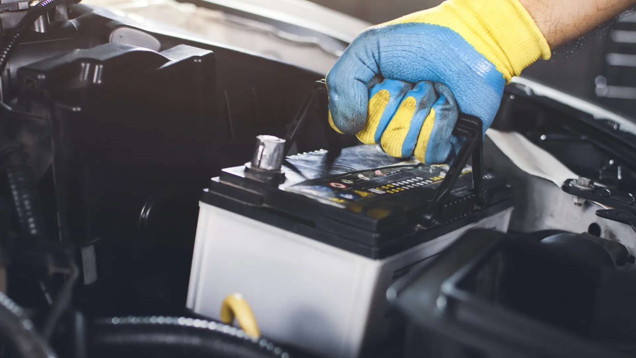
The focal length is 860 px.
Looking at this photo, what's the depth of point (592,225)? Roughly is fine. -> 721 mm
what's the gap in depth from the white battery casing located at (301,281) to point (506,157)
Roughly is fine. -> 221 mm
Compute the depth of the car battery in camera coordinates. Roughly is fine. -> 553 mm
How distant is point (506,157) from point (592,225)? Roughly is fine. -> 105 mm
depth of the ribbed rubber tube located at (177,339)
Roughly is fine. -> 459 mm
